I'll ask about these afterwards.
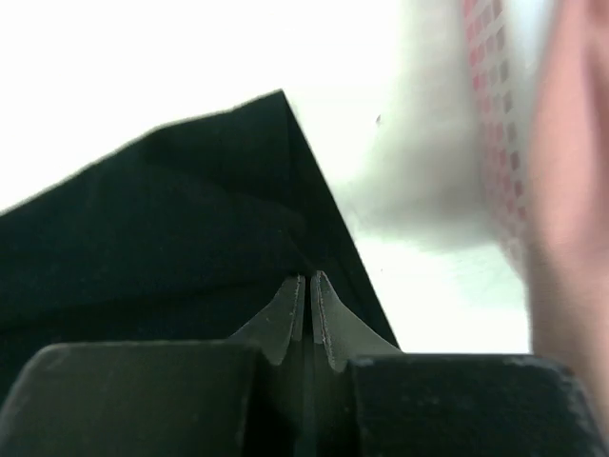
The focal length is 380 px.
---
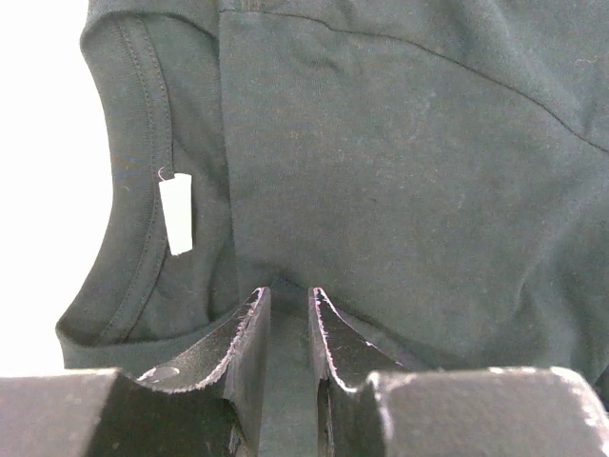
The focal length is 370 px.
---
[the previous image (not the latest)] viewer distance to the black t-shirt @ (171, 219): 19.8 centimeters
